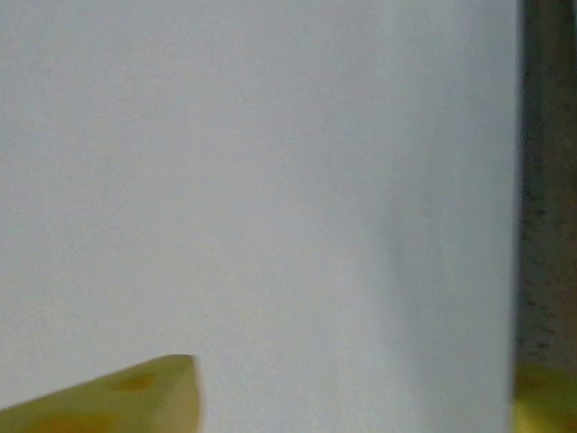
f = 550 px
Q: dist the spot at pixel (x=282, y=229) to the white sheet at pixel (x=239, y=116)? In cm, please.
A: Approx. 4.9 centimetres
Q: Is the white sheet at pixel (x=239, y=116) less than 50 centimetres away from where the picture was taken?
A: Yes
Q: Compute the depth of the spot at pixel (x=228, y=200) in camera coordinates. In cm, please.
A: Approx. 22.3 centimetres
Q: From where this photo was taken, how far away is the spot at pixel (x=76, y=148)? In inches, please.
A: Approx. 10.3 inches
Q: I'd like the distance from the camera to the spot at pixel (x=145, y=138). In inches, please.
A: Approx. 9.5 inches
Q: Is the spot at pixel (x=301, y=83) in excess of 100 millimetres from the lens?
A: Yes
